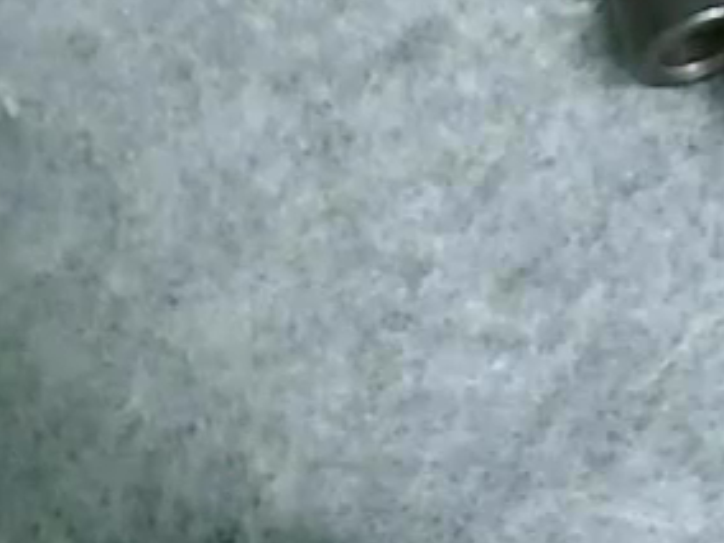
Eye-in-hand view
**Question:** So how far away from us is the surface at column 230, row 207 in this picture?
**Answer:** 6.2 in

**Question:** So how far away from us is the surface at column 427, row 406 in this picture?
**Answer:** 5.6 in

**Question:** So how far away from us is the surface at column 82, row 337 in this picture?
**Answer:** 6.0 in

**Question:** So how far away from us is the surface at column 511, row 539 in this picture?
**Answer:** 5.3 in

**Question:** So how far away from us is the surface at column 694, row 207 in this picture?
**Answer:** 5.7 in

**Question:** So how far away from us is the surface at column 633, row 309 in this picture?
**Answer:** 5.6 in

